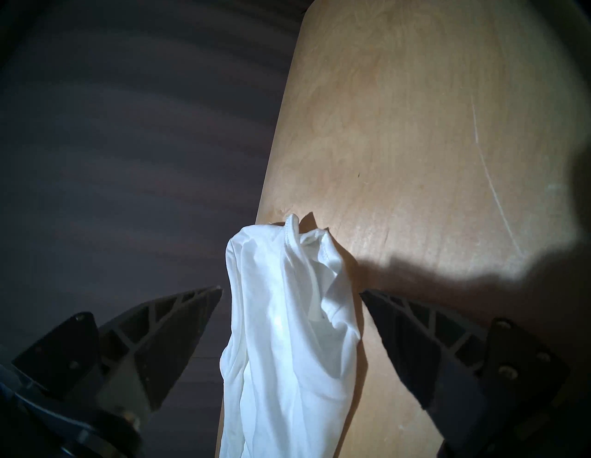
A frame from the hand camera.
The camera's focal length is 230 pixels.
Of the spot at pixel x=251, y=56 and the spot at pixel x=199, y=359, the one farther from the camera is the spot at pixel x=199, y=359.
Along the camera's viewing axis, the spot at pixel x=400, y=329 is eight centimetres out.
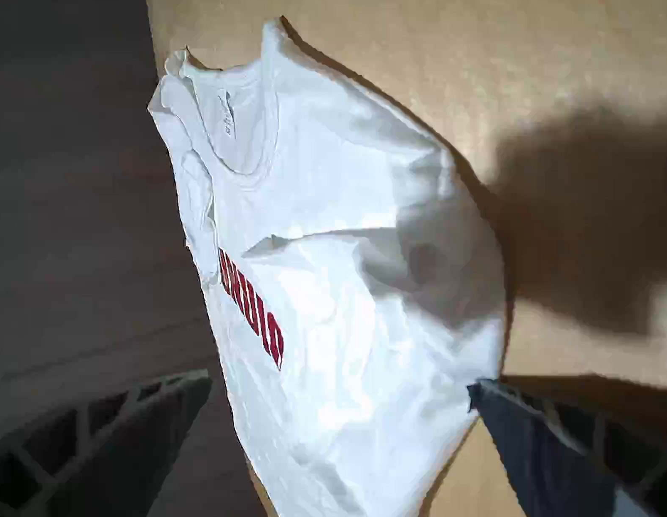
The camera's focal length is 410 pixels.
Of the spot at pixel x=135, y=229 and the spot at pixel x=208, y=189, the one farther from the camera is the spot at pixel x=135, y=229.
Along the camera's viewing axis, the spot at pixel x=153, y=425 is eight centimetres out.
